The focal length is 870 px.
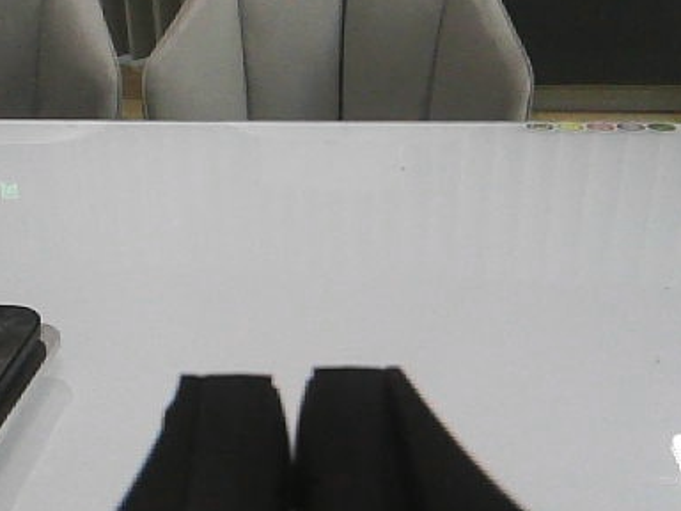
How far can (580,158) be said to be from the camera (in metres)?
0.772

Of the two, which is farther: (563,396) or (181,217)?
(181,217)

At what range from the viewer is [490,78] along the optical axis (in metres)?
1.014

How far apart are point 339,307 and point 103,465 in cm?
18.5

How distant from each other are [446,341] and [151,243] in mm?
232

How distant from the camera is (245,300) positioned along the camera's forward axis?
0.545 m

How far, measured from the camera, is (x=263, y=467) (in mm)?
98

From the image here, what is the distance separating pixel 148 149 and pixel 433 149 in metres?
0.263

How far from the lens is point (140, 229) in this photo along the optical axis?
0.641 m

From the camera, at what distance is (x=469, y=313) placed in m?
0.534

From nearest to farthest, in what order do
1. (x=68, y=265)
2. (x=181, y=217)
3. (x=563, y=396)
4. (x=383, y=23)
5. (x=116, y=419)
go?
1. (x=116, y=419)
2. (x=563, y=396)
3. (x=68, y=265)
4. (x=181, y=217)
5. (x=383, y=23)

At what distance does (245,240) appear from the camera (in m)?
0.622

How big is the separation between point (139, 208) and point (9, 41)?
58.0cm

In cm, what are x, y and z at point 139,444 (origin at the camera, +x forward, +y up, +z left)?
(41.4, -8.9, 9.5)

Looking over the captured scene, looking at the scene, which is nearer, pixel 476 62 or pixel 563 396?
pixel 563 396

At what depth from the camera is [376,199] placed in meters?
0.693

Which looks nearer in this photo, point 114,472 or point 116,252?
point 114,472

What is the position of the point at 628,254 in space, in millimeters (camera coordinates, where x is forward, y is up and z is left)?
(605, 1, -192)

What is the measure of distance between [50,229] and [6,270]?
0.067 metres

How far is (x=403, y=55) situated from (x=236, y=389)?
3.369ft

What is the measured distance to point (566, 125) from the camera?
85.2cm

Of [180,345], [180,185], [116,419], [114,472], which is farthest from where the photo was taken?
[180,185]

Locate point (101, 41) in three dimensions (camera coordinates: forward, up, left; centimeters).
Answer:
(106.0, 26.7, 29.7)
